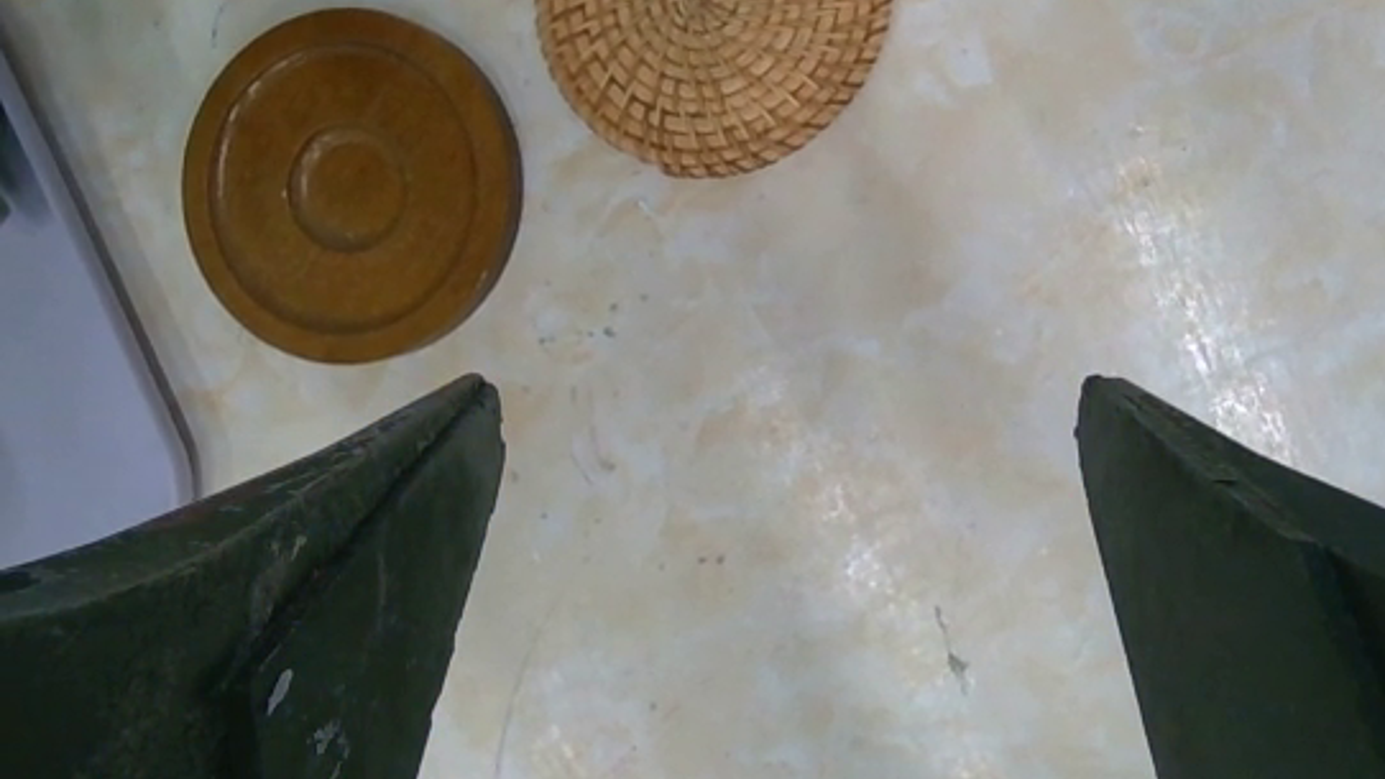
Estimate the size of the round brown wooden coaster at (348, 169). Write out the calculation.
Actual span ≈ 10.7 cm
Edge pixels: (352, 11), (352, 361)
Apparent span = 361 - 11 = 350 px
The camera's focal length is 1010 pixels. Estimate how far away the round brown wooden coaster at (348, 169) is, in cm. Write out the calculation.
Distance = focal length * actual span / apparent span = 1010 * 10.7 / 350 = 30.9 cm
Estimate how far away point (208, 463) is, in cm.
32.3
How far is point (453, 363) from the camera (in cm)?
31.1
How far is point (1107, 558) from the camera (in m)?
0.137
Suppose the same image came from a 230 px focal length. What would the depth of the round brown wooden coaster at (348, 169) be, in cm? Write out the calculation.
Distance = focal length * actual span / apparent span = 230 * 10.7 / 350 = 7.0 cm
